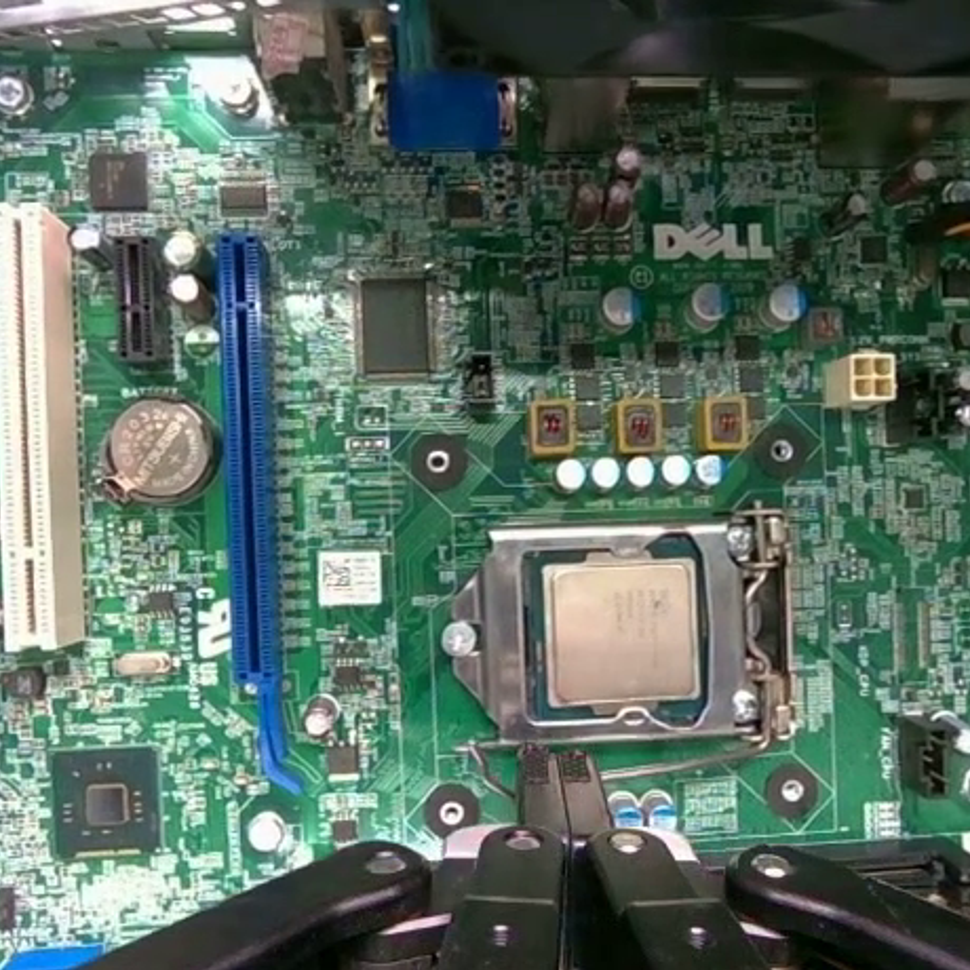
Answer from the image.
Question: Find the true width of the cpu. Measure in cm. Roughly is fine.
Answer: 3 centimeters

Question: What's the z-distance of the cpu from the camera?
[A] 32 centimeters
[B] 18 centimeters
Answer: [B]

